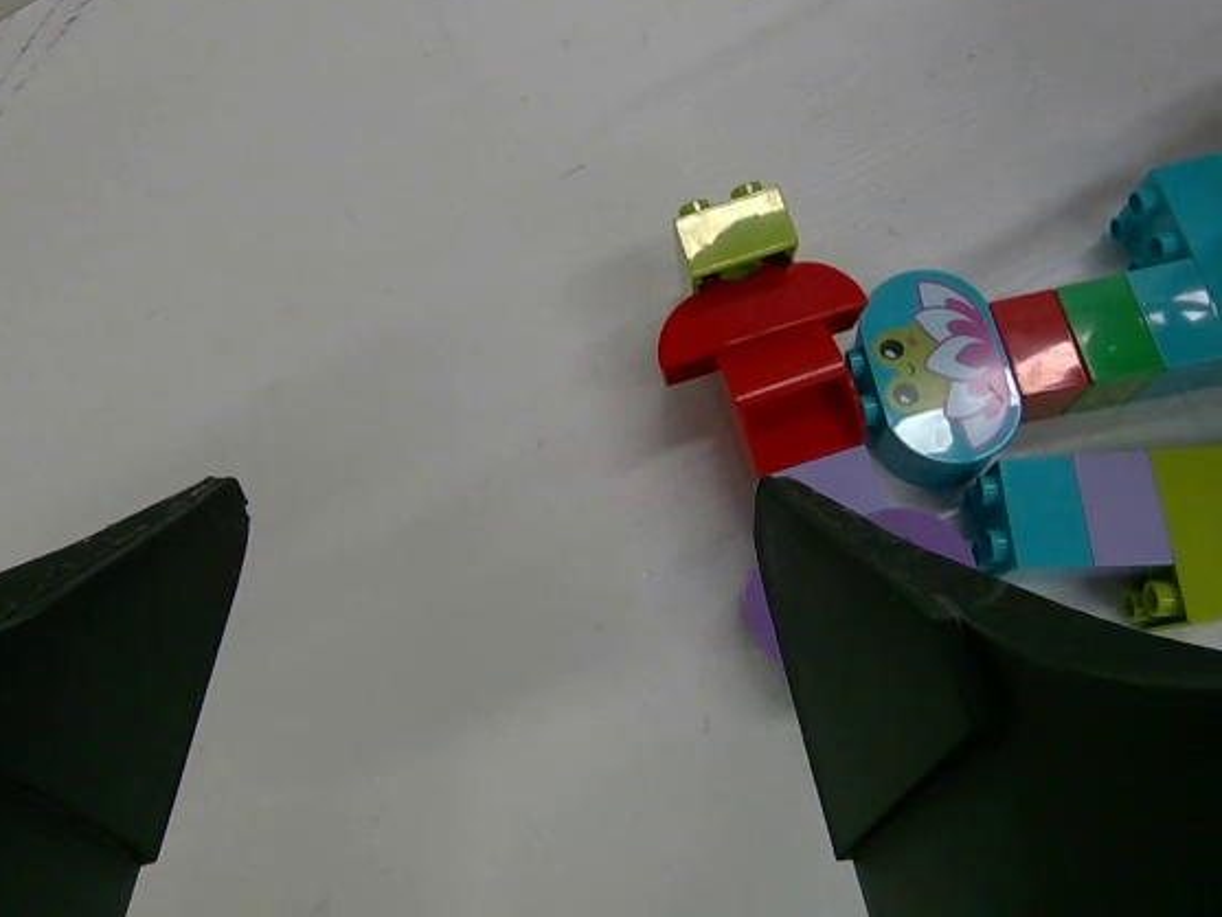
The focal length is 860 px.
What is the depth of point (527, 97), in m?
0.365
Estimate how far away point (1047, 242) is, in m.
0.290
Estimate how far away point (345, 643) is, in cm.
30.8
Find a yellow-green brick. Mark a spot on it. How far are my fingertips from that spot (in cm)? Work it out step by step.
Where the fingertips would meet: at (492, 496), depth ~ 14.9 cm
Yellow-green brick: at (1185, 472), depth ~ 23.0 cm
Forward = object depth - fingertip depth = 23.0 - 14.9 = 8.1 cm
Right of the fingertips ~ 18.5 cm
Down from the fingertips ~ 0.3 cm
Distance = sqrt(forward**2 + right**2 + down**2) = sqrt(8.1**2 + 18.5**2 + 0.3**2) = 20.2 cm
